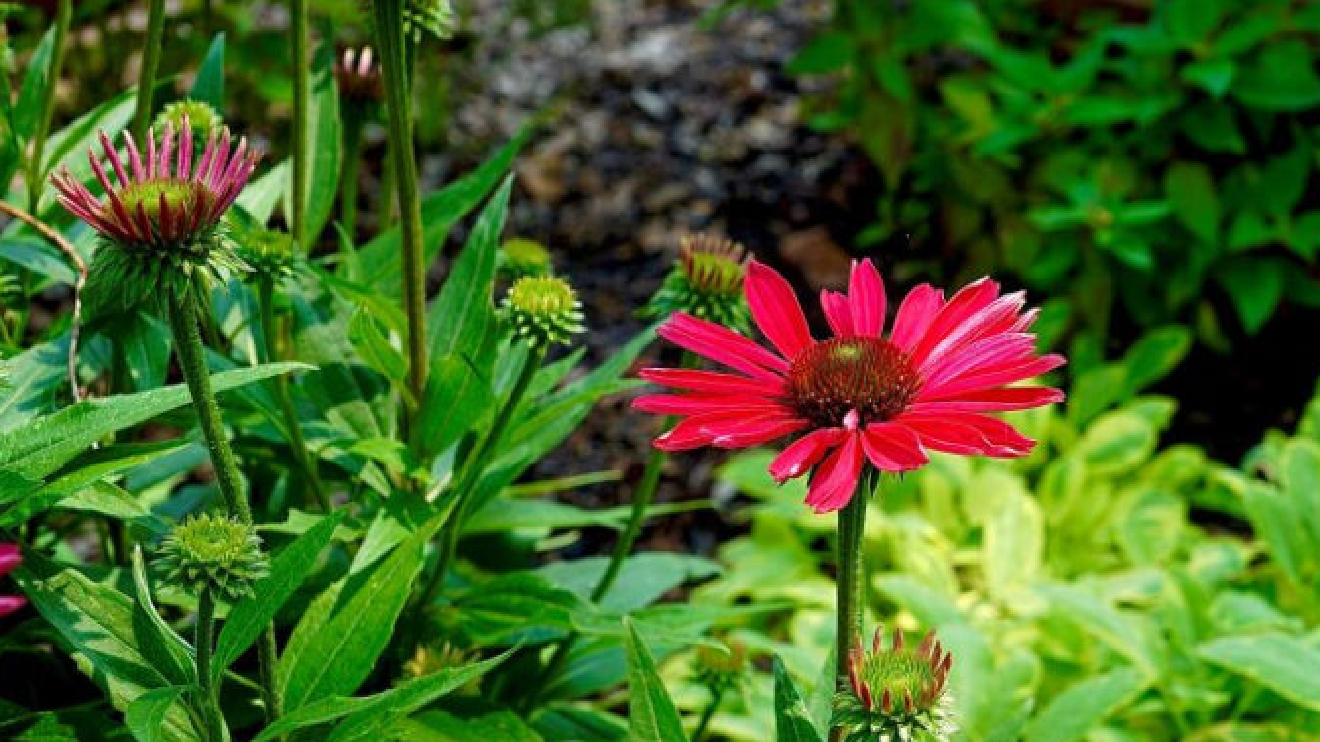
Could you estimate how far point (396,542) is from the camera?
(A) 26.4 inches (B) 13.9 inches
A
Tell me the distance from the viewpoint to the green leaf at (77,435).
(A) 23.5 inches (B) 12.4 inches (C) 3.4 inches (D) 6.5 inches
A
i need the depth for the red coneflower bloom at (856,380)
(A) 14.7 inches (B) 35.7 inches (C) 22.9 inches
C
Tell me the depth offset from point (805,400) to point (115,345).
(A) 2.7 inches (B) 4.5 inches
B
